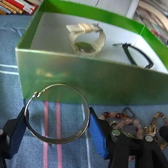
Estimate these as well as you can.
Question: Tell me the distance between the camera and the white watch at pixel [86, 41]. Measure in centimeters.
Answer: 22.5 cm from the camera.

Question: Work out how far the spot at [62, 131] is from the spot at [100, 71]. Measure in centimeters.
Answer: Straight line: 7.4 cm.

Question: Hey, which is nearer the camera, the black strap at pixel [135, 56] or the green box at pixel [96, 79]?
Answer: That's the green box.

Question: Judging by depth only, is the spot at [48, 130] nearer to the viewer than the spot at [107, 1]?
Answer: Yep.

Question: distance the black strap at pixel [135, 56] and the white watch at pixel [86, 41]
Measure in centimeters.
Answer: The distance is about 13.3 cm.

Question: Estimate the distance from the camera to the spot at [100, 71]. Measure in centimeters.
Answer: The camera is 10.5 cm from the spot at [100, 71].

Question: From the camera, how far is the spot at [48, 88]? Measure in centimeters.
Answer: Approximately 11.4 cm.

